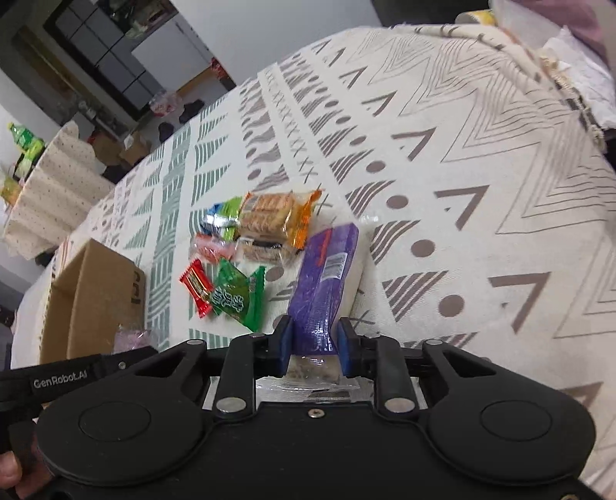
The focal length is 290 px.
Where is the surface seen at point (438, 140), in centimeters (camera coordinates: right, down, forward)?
(11.2, -10.4, 23.1)

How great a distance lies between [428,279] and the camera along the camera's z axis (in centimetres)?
18.5

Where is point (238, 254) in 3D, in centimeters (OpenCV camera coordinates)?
(-7.7, 0.1, 28.1)

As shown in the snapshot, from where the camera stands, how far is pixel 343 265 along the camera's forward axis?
0.505 feet

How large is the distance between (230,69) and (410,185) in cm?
143.6

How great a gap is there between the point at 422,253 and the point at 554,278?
9.8cm

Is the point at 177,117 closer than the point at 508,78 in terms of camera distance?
No

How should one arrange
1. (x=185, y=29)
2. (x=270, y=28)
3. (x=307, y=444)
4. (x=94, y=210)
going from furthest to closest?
(x=185, y=29) → (x=270, y=28) → (x=94, y=210) → (x=307, y=444)

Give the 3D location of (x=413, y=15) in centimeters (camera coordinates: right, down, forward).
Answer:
(19.2, -46.6, 39.2)

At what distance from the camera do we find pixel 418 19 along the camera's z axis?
1.289ft

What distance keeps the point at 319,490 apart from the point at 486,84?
1.002 ft

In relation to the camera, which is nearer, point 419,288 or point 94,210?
point 419,288

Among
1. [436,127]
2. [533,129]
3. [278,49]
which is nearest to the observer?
[533,129]

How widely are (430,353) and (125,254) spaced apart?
49.0cm

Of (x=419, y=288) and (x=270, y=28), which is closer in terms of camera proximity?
(x=419, y=288)

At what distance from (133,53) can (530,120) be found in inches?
113.63

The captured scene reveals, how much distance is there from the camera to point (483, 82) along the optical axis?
8.06 inches

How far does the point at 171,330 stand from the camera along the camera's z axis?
273 mm

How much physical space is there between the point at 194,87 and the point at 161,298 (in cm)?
259.6

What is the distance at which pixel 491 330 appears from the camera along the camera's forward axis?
0.486 feet

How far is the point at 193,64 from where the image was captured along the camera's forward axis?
202.7cm

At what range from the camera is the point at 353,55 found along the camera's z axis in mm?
357

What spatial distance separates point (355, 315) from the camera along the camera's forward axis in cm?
20.0
